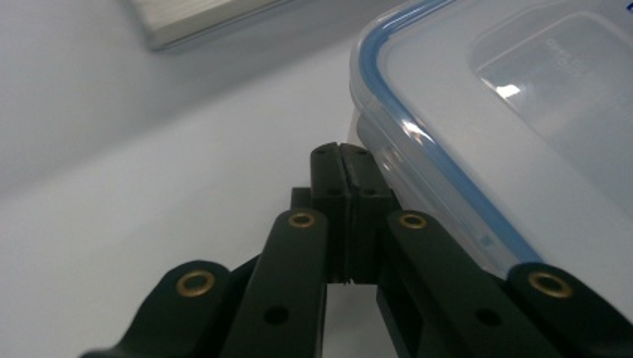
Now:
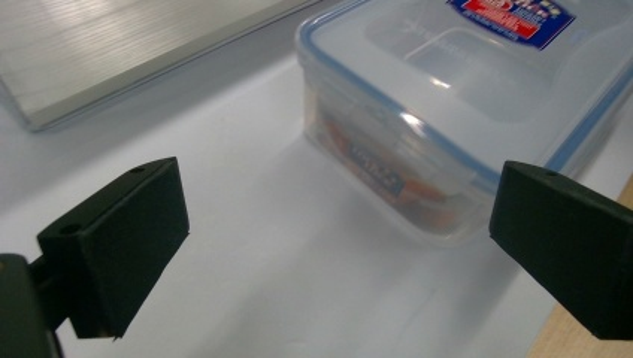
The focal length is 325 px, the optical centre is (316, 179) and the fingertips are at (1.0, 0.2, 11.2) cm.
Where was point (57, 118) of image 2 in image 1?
[180, 38]
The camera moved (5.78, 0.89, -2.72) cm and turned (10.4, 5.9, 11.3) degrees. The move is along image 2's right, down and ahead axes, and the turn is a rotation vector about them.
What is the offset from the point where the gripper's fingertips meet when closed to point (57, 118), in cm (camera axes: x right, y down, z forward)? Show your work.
In image 1: (180, 38)
Lens distortion: small
Corrected for the turn = (180, 38) rotated by (-10.4, -5.9, -11.3) degrees = (128, 130)
Shift in x = 128 − 57 = 71 px
Pixels from centre = 128 − 316 = -188 px
Depth = (focal length × move right − pixels from centre × move ahead) / shift = (325 × 5.78 − (-188) × (-2.72)) / 71 = (1878.5 − 511.36) / 71 = 1367.14 / 71 = 19.3 cm
Right of the camera ≈ -15.6 cm
Down from the camera ≈ -3.7 cm
From the fingertips = (right, down, depth) − fingertips = (-15.6, -3.7, 19.3) − (1.0, 0.2, 11.2) = (-16.6, -3.9, 8.1) cm
Between the fingers? no
